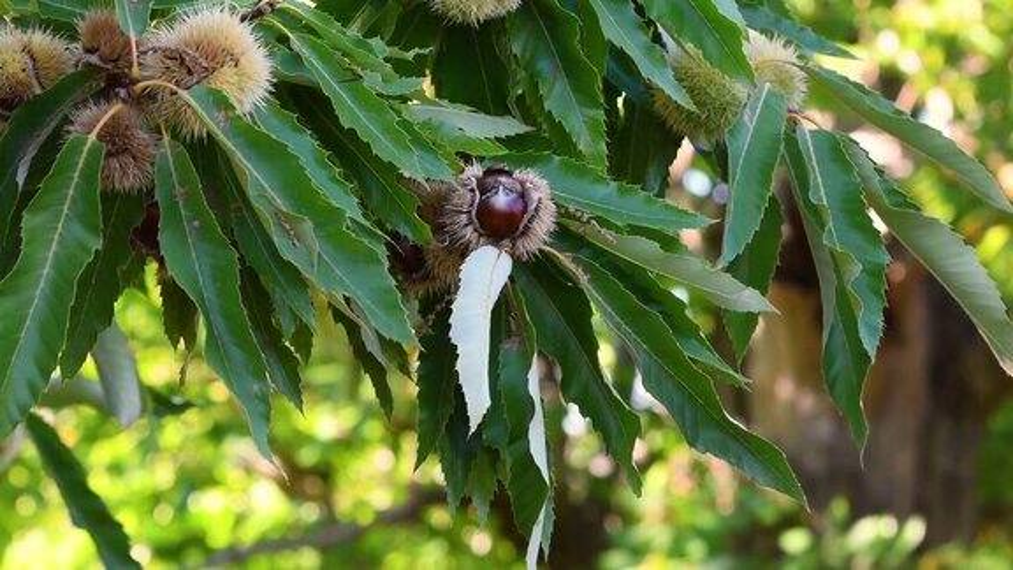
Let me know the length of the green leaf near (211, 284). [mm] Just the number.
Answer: 131
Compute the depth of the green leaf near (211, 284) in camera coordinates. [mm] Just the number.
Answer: 1004
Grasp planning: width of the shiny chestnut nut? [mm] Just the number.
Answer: 29
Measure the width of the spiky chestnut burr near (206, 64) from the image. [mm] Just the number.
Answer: 47
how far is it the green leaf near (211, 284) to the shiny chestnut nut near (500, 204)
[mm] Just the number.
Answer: 138
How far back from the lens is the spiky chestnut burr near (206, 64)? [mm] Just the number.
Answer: 1014
